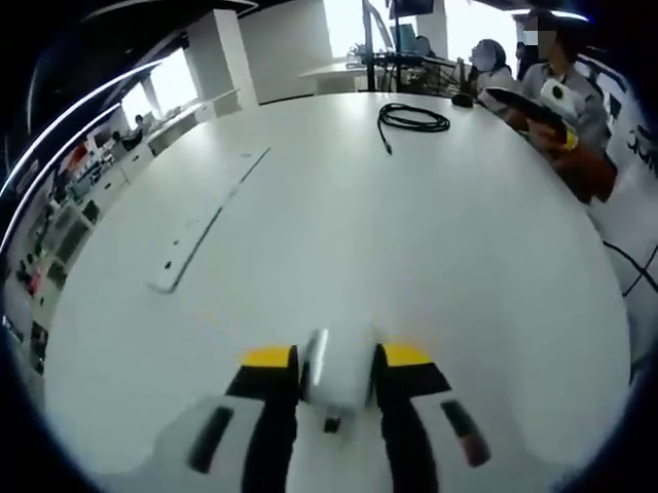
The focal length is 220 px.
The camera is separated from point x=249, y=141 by 407mm.
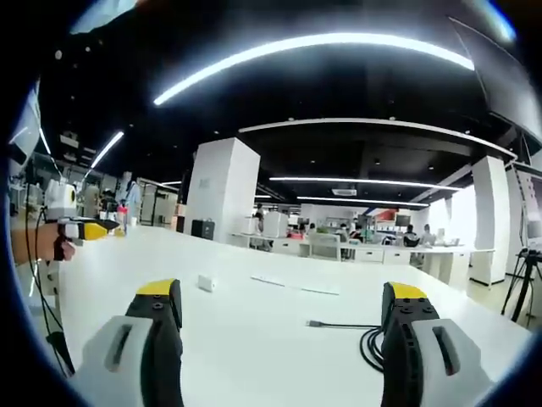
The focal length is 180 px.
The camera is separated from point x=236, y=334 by 228mm.
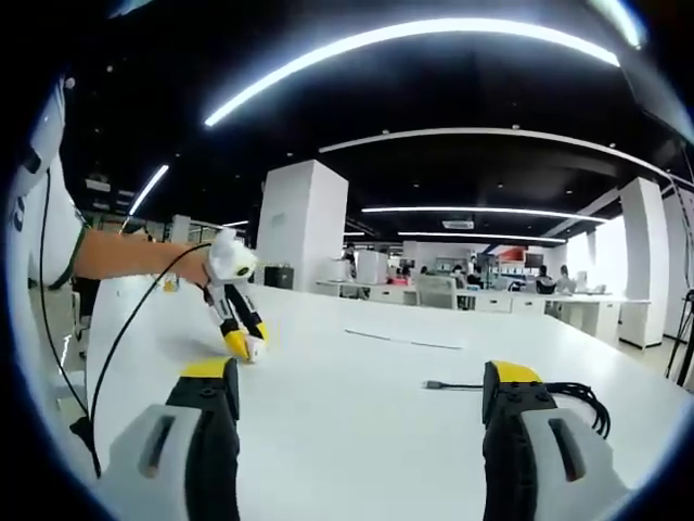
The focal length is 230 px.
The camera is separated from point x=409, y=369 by 347mm.
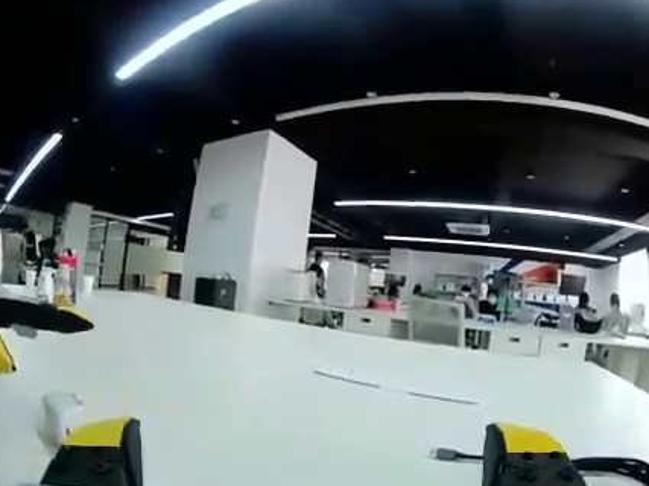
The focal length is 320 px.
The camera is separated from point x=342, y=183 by 5052mm.
